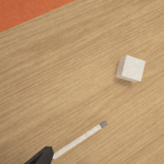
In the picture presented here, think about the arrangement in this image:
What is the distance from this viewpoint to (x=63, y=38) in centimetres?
24.3

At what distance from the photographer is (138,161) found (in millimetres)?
245

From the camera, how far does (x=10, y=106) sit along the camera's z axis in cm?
23.6

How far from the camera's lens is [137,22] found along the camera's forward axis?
0.828 feet

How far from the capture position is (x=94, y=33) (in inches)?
9.72

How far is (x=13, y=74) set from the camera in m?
0.237

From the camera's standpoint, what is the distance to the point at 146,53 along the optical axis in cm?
25.2

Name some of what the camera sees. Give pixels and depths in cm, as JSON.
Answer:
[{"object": "pen", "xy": [79, 139], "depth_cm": 23.3}, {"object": "cube", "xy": [130, 69], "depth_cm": 21.9}]
